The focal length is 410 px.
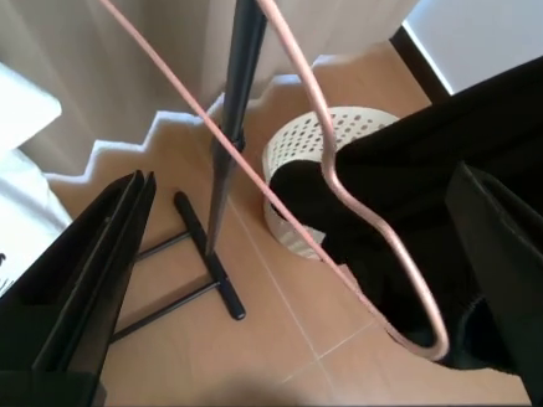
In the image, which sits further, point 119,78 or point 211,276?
point 211,276

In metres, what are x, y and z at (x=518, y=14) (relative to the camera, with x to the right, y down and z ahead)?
(0.668, -0.512, 1.088)

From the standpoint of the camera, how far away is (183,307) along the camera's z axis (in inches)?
45.17

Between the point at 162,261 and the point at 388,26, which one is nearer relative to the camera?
the point at 162,261

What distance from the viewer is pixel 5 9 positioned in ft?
2.08

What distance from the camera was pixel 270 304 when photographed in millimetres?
1190

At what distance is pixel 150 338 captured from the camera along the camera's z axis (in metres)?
1.11

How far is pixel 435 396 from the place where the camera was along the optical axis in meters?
1.19

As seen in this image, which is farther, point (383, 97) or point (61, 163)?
point (383, 97)

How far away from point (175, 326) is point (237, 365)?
0.20 meters

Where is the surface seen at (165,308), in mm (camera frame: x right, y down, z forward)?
(-289, 288, 1119)

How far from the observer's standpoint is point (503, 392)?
48.37 inches

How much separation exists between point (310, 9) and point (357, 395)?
1065mm

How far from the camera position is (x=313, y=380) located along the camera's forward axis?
1.15 m

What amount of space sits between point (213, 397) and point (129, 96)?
81.4 cm

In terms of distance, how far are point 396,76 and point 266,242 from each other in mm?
817

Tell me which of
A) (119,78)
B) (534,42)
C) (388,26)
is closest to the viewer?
(119,78)

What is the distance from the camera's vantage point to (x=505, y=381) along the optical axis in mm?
1240

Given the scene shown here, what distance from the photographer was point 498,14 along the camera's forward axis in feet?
3.72

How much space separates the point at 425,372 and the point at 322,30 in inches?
41.80

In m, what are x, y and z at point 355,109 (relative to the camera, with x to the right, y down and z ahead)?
(0.222, -0.247, 1.070)

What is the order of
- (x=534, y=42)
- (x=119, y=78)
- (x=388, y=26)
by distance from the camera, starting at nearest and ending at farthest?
1. (x=119, y=78)
2. (x=534, y=42)
3. (x=388, y=26)

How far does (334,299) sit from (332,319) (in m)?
0.06
